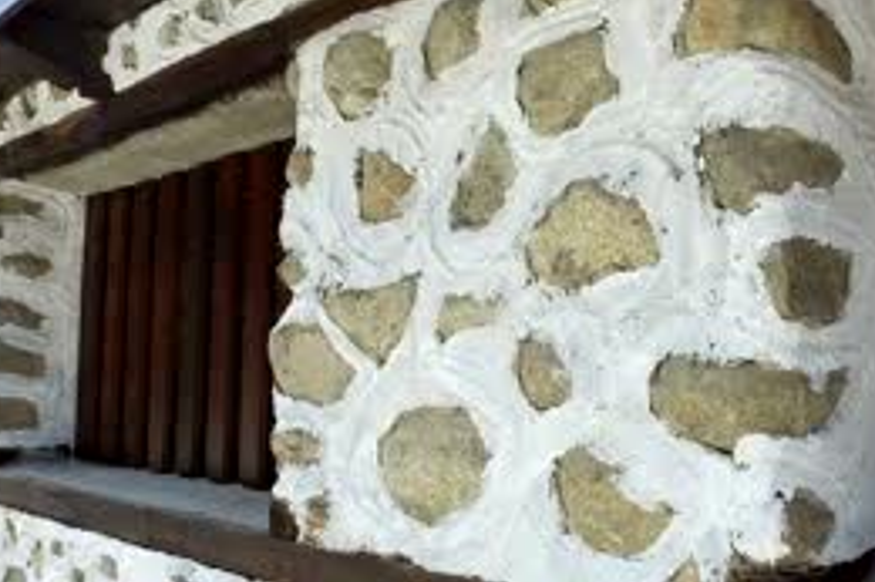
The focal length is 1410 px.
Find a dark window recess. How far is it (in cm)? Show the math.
Pixel: (183, 321)
Edge pixels: (163, 472), (203, 166)
Span in pixels = √((203 - 163)² + (472 - 166)²) = 309 px
True span ≈ 78.9 cm
Distance = focal length · true span / span in pixels = 1410 · 78.9 / 309 = 360.0 cm
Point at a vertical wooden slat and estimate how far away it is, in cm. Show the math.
Pixel: (257, 314)
Edge pixels: (254, 486), (264, 149)
Span in pixels = √((264 - 254)² + (486 - 149)²) = 337 px
True span ≈ 79.0 cm
Distance = focal length · true span / span in pixels = 1410 · 79.0 / 337 = 330.5 cm
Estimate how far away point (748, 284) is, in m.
2.00
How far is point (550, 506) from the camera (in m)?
2.21
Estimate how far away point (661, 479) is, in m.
2.07
